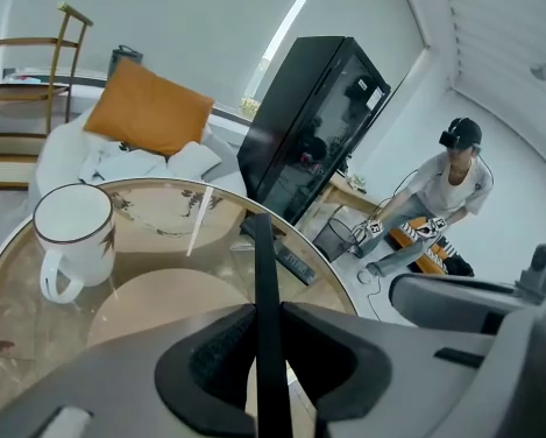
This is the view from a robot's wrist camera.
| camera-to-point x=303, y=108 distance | 624 mm |
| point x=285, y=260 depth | 328 mm |
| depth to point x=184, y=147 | 732 mm |
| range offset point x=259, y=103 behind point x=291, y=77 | 564 mm |
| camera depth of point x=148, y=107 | 601 mm |
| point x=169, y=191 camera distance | 336 mm |
